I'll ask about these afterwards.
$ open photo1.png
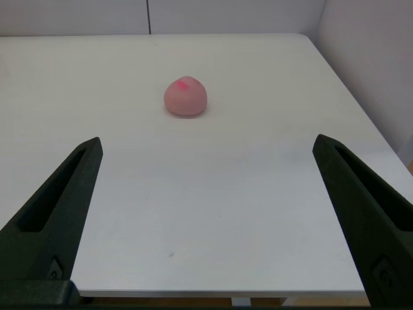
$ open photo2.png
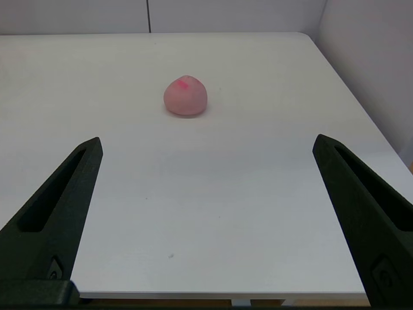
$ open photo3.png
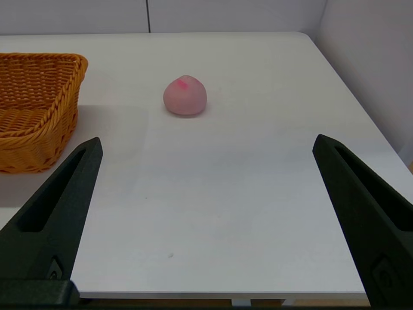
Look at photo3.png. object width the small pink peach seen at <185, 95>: 6.5 cm.
